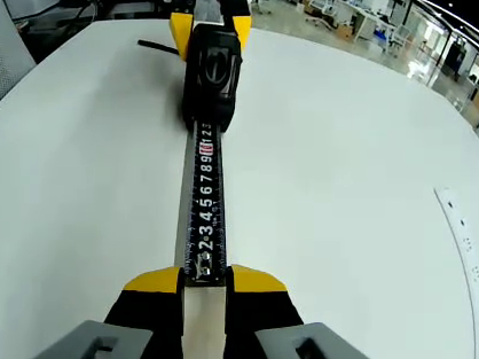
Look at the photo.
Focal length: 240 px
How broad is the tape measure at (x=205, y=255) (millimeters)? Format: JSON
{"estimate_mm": 21}
